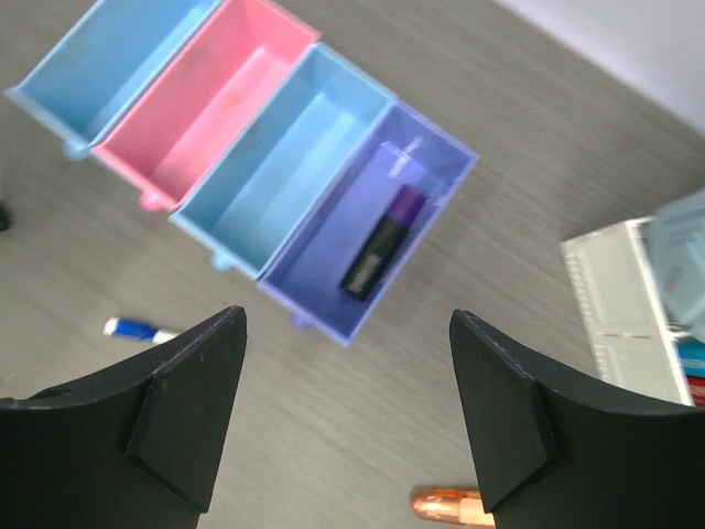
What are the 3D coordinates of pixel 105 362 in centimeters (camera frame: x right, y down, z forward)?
(-20.5, 8.1, 35.3)

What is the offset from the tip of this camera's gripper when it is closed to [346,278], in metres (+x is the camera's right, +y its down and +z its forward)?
(-0.004, -0.006, 0.207)

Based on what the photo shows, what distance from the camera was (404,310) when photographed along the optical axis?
36.8cm

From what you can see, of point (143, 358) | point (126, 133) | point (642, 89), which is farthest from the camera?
point (642, 89)

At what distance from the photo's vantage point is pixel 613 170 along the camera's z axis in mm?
391

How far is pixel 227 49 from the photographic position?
35.1 cm

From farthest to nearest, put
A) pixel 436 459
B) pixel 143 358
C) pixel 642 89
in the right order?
pixel 642 89 > pixel 436 459 > pixel 143 358

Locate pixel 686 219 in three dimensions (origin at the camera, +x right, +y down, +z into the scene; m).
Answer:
(0.198, -0.026, 0.254)

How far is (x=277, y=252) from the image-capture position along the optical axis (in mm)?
299

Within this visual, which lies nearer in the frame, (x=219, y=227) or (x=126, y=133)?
(x=126, y=133)

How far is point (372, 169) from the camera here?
379 mm

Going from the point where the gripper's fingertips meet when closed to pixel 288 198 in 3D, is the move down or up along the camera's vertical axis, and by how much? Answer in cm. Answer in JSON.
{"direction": "up", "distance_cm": 7.4}

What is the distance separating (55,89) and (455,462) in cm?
43.1

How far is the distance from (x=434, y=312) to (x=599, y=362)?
14.8 centimetres

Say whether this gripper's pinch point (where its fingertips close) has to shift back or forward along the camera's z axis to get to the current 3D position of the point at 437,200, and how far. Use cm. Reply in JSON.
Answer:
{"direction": "forward", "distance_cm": 19.3}

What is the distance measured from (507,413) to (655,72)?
442 millimetres

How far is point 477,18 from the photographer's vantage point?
0.403m

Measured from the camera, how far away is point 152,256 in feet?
1.196

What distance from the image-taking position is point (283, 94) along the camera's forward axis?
320 mm

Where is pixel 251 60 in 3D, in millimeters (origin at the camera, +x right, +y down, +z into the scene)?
(-92, -183, 385)

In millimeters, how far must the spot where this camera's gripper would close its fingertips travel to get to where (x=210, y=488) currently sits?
65

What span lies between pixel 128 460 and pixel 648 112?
1.594 ft

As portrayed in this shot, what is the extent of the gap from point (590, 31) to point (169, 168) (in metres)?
0.403

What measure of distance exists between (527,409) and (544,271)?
325 mm

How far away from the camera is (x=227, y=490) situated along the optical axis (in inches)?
13.59

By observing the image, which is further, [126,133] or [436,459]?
[436,459]
